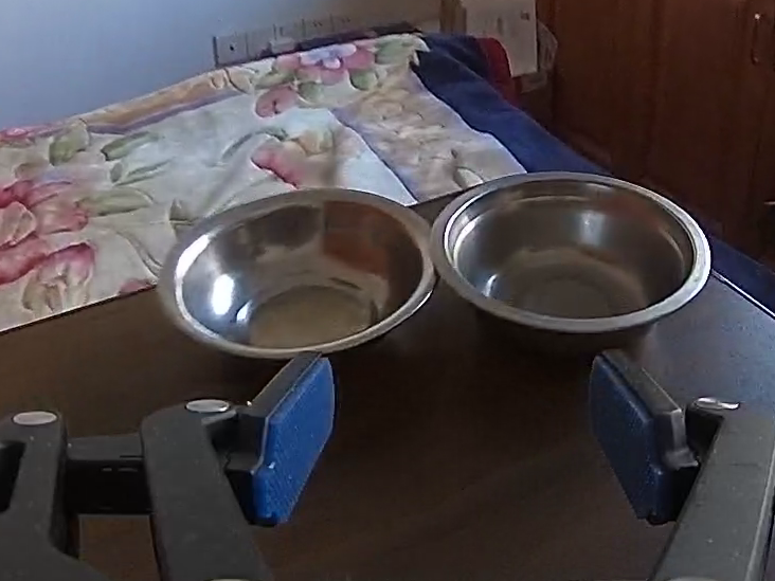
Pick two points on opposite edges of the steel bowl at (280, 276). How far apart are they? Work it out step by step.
Actual size ≈ 12.6 cm
Opposite edges: (161, 297), (428, 253)
Apparent size = √((428 - 161)² + (297 - 253)²) = 271 px
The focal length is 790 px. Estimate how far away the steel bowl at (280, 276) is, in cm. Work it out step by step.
Distance = focal length · actual size / apparent size = 790 · 12.6 / 271 = 36.7 cm
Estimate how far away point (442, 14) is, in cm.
229.9
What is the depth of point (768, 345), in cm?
35.6
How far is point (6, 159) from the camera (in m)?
1.100
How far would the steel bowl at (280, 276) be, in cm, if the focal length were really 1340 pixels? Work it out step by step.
Distance = focal length · actual size / apparent size = 1340 · 12.6 / 271 = 62.3 cm
